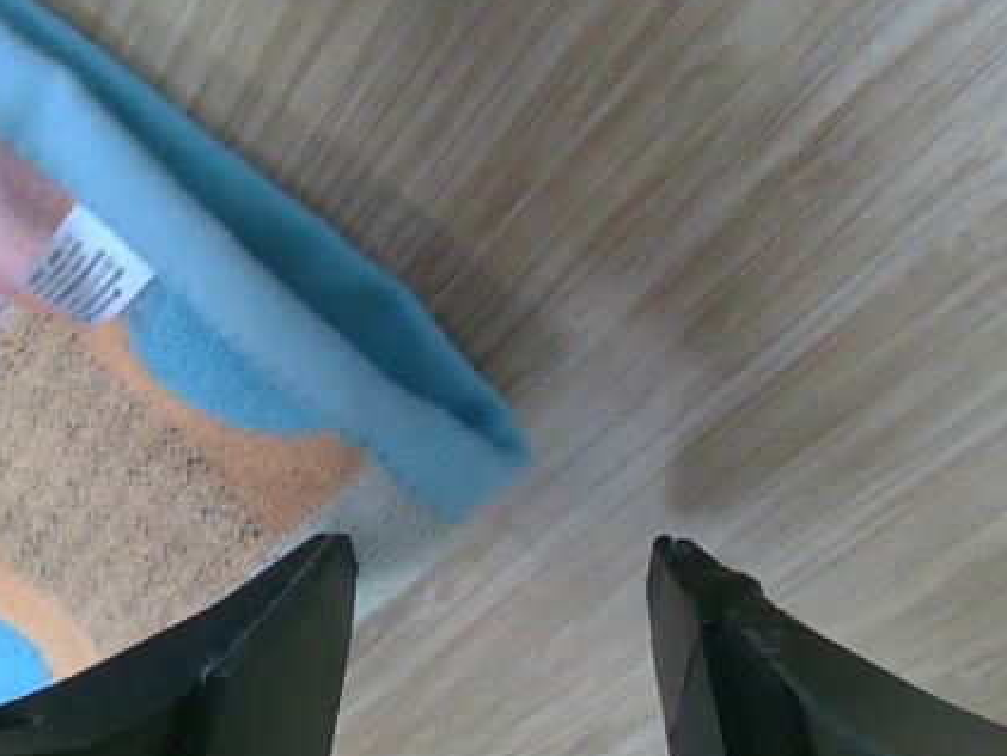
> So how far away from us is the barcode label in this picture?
146 mm
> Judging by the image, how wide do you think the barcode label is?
14 mm
